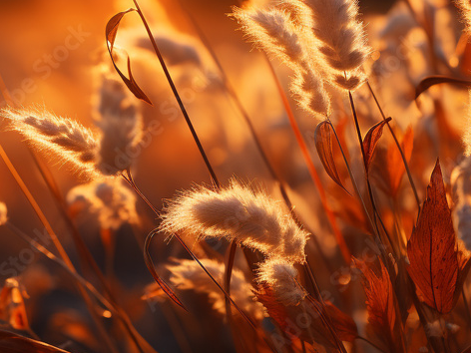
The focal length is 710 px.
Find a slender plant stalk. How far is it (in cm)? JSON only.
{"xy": [162, 61], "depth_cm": 22.6}
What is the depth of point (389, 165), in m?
0.276
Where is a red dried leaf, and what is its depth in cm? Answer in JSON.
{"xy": [434, 250], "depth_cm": 21.2}
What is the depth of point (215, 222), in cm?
19.3
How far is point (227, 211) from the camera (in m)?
0.193
